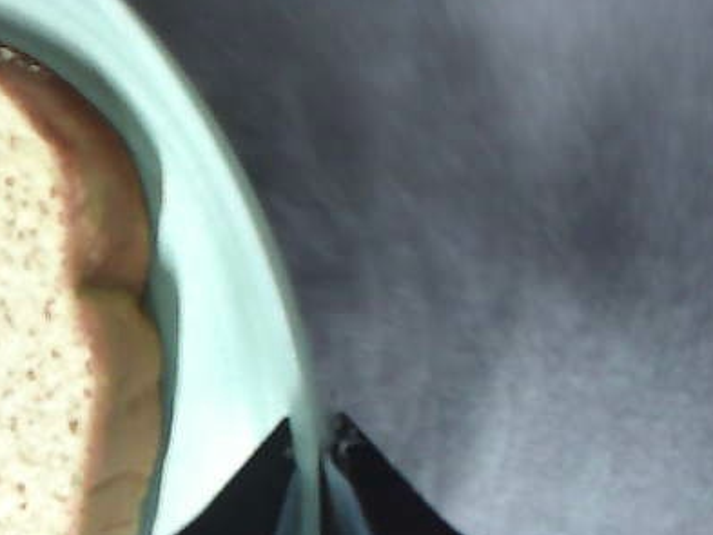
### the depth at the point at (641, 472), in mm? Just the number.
164

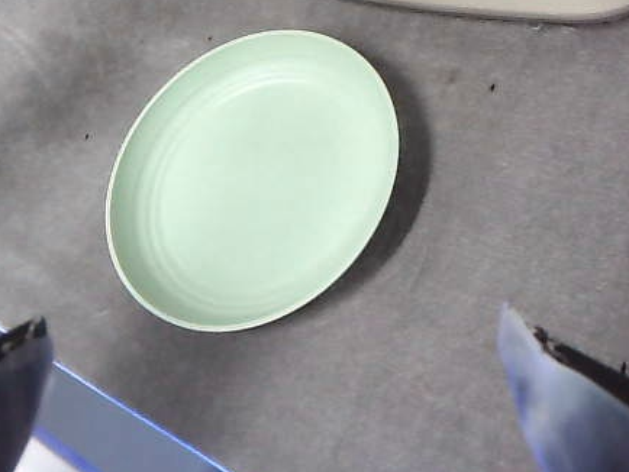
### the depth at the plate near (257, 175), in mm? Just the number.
408

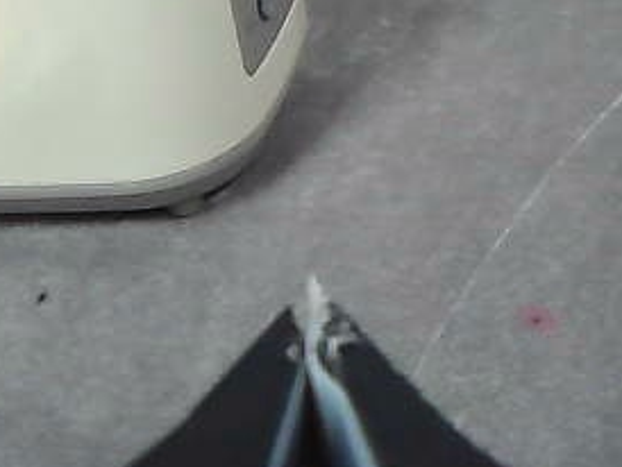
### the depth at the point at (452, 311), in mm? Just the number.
311

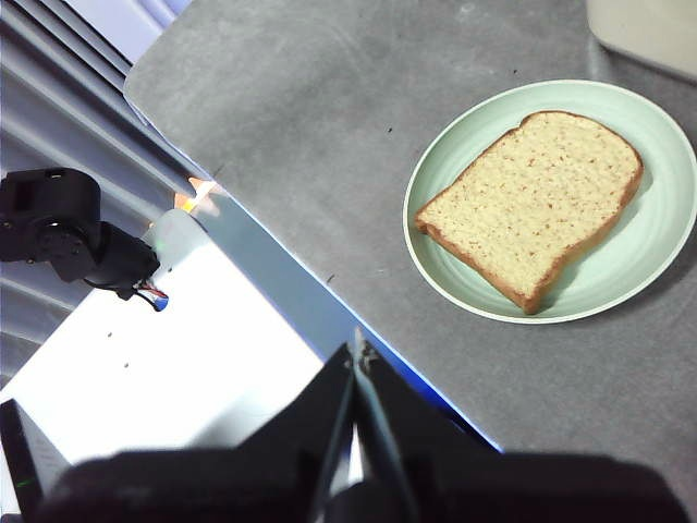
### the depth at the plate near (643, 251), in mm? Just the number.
320

